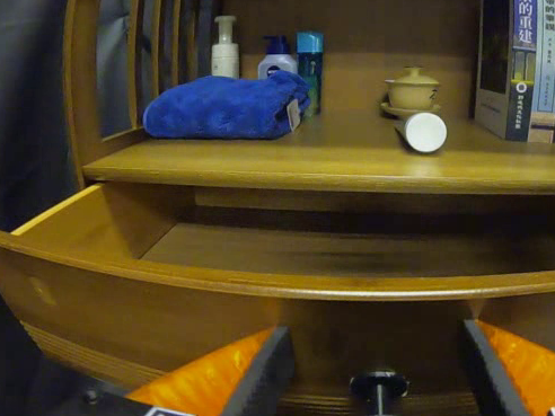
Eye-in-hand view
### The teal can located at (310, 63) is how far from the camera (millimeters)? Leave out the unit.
523

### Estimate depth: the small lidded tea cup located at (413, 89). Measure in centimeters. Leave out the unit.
48.2

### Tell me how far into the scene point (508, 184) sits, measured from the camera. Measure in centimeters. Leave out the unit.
24.8

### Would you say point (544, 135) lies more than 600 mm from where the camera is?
No.

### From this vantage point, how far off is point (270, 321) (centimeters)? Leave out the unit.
15.6

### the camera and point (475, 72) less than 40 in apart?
Yes.

